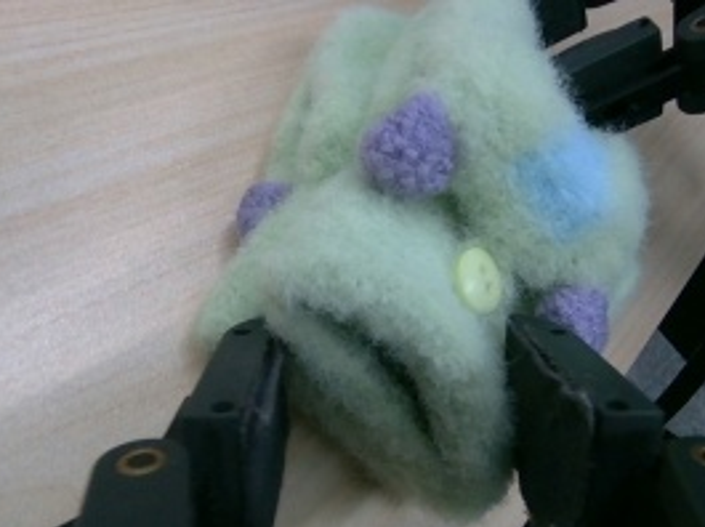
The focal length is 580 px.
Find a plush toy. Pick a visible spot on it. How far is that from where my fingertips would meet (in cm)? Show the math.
Where the fingertips would meet: at (400, 358), depth ≈ 11.4 cm
Plush toy: at (442, 206), depth ≈ 10.4 cm
Ahead = object depth - fingertip depth = 10.4 - 11.4 = -1.0 cm
Right of the fingertips ≈ 0.7 cm
Down from the fingertips ≈ -2.8 cm
Total distance = √(ahead² + right² + down²) = √((-1.0)² + 0.7² + (-2.8)²) = 3.1 cm
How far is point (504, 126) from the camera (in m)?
0.099
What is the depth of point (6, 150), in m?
0.105
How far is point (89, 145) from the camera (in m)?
0.114
